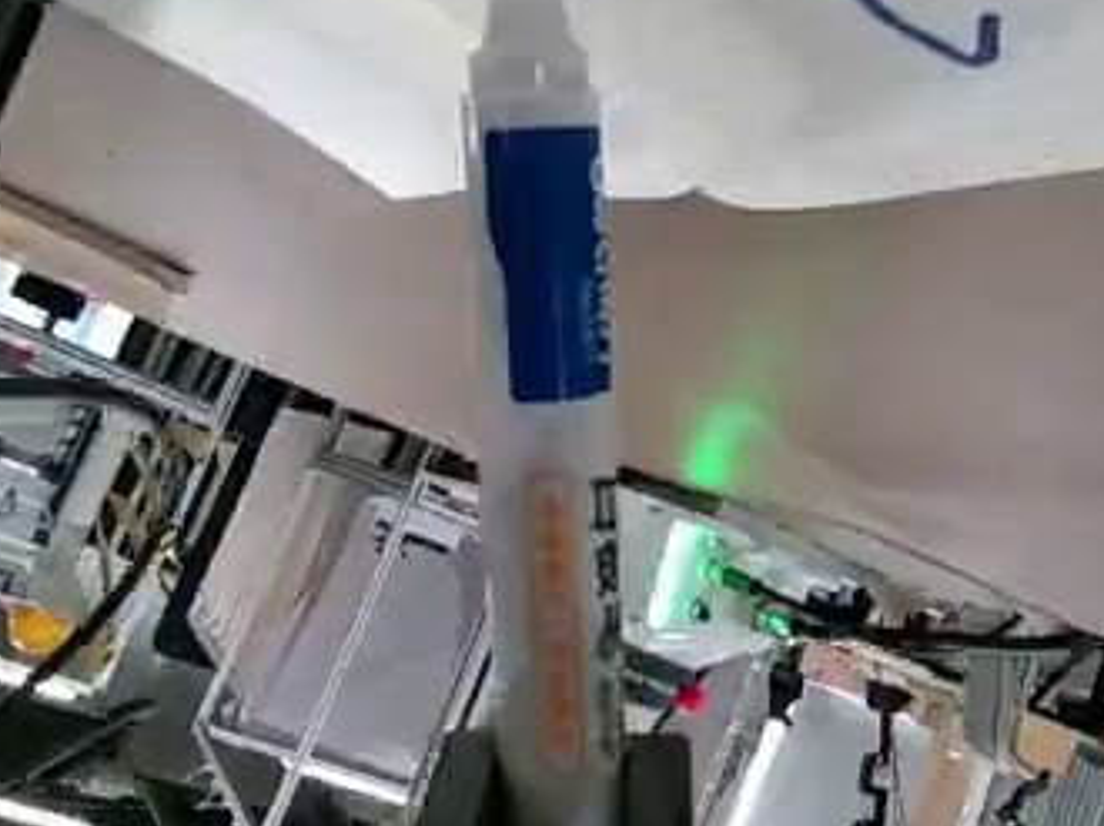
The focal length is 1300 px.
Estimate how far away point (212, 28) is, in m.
0.288
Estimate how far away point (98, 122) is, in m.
0.475
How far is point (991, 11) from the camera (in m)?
0.154
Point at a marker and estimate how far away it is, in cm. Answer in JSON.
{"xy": [533, 155], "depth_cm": 12.2}
